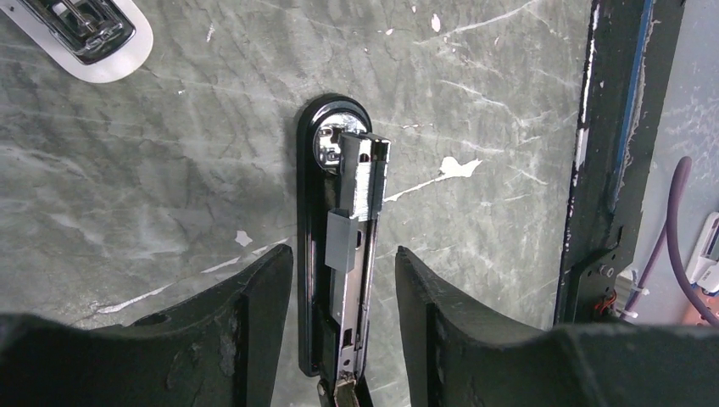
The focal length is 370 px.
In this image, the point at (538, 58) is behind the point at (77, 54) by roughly twelve centimetres.
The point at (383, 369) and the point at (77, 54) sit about twenty-three centimetres from each other.
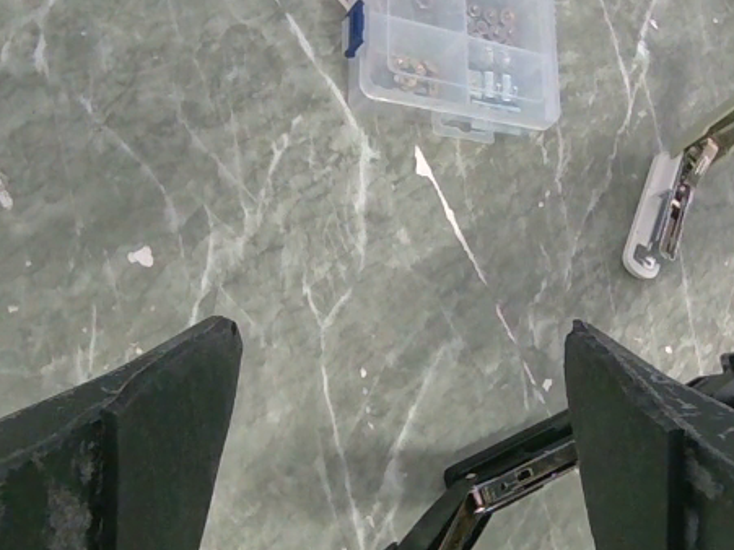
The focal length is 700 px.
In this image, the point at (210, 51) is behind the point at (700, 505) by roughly thirty-three centimetres.
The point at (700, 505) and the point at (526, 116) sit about thirty-nine centimetres from each other.
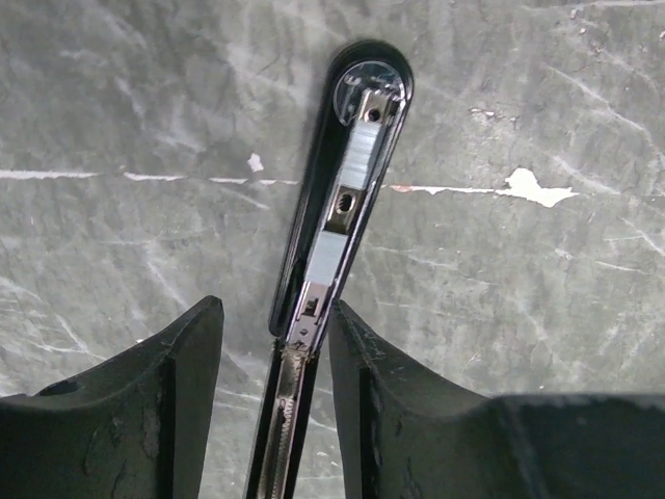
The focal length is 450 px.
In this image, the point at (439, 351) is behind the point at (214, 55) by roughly eight centimetres.
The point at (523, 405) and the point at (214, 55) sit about nineteen centimetres from each other.
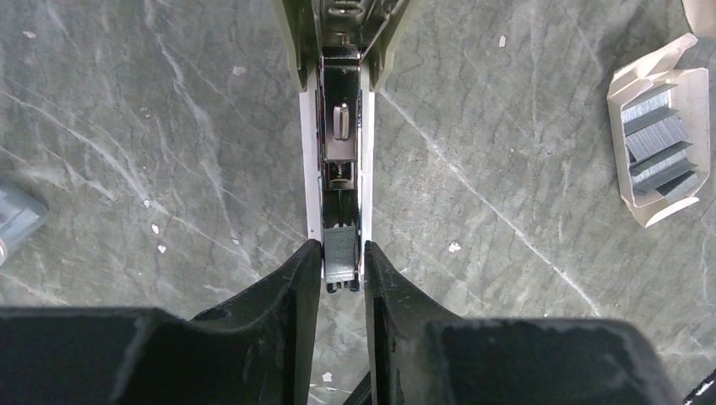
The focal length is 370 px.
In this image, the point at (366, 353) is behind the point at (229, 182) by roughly five centimetres.
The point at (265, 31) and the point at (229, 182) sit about seven centimetres from each other.
